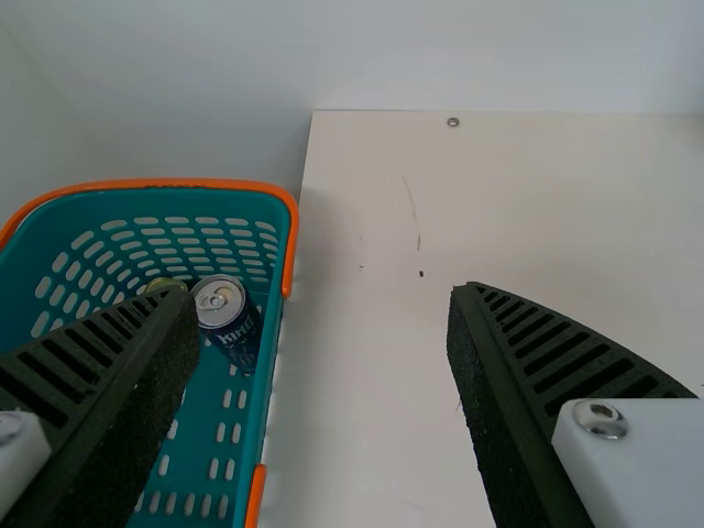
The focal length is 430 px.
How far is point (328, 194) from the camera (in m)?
0.462
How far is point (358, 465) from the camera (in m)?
0.332
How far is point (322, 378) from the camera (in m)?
0.367
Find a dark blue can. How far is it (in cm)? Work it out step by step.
Pixel: (233, 323)
Edge pixels: (208, 337), (257, 310)
Size in pixels = sqrt((257 - 208)**2 + (337 - 310)**2) = 56 px
Actual size ~ 5.1 cm
Depth = focal length * actual size / size in pixels = 430 * 5.1 / 56 = 39.2 cm
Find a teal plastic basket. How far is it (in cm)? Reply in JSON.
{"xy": [29, 296], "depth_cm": 39.0}
